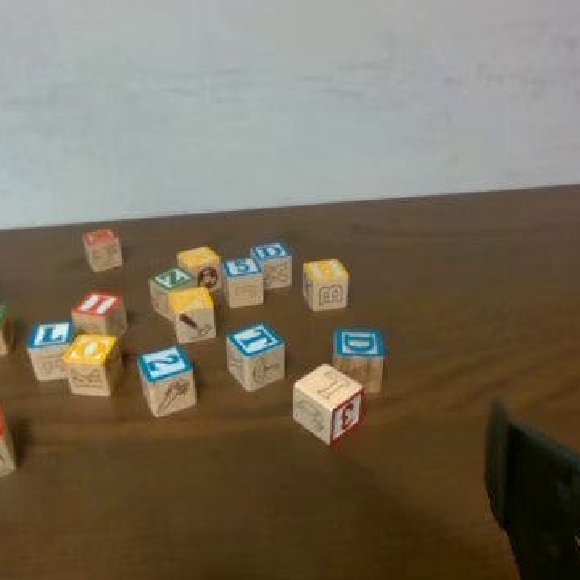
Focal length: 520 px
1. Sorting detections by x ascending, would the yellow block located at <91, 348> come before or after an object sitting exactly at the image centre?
before
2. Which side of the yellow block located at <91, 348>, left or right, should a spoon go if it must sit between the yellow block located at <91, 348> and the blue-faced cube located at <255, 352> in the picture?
right
